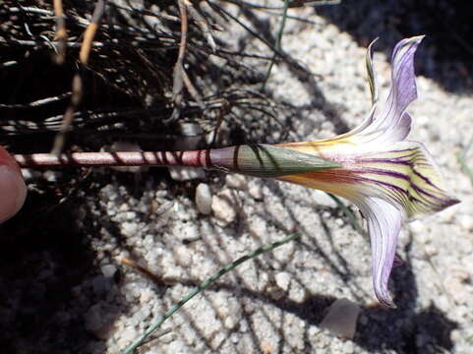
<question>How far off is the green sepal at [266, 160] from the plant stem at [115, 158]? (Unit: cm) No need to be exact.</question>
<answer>about 2 centimetres</answer>
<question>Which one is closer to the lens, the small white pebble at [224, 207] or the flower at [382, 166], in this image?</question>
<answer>the flower</answer>
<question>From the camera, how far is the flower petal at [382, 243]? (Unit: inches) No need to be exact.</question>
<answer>about 4 inches</answer>
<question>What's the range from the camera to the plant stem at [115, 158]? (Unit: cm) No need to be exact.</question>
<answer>about 10 centimetres</answer>
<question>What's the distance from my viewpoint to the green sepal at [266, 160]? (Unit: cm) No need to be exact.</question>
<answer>about 10 centimetres</answer>
